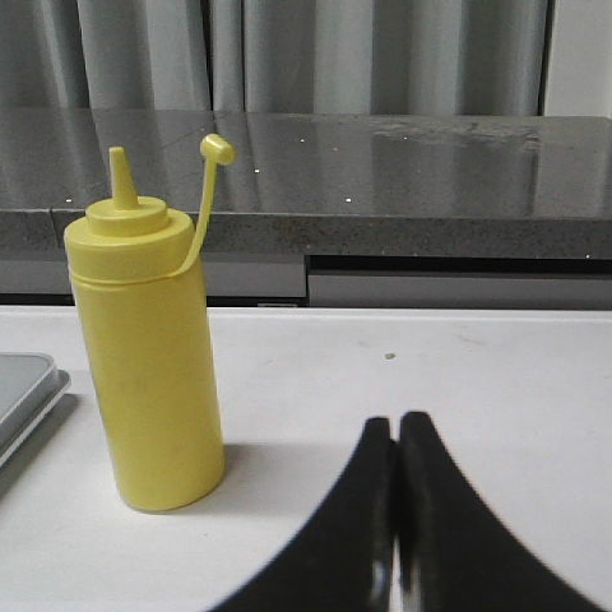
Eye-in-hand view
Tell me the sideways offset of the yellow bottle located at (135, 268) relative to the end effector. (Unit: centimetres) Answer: Maybe 13 centimetres left.
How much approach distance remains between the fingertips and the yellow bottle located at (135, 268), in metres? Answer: 0.19 metres along the approach axis.
